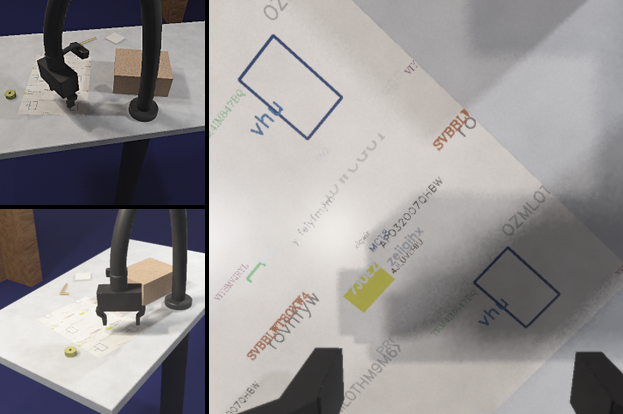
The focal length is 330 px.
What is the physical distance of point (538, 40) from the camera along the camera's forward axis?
135 millimetres

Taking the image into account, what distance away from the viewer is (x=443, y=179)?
0.471ft

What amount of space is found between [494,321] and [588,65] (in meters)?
0.12

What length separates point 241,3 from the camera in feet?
0.44

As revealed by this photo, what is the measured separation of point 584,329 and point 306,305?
0.13 metres

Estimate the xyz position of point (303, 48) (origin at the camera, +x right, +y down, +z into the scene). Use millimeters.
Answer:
(-44, -62, 137)

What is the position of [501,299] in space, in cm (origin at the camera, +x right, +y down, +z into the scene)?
(4.0, 4.3, 15.2)

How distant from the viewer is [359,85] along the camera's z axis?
0.454ft

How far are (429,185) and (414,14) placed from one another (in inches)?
2.64

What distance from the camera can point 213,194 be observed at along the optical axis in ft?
0.48

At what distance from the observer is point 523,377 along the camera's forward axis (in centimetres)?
15.8

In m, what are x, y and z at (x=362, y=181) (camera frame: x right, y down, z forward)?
(-0.022, -0.011, 0.144)

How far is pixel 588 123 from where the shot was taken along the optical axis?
139 mm

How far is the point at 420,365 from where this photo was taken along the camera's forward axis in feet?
0.52

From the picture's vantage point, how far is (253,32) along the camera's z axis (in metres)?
0.14
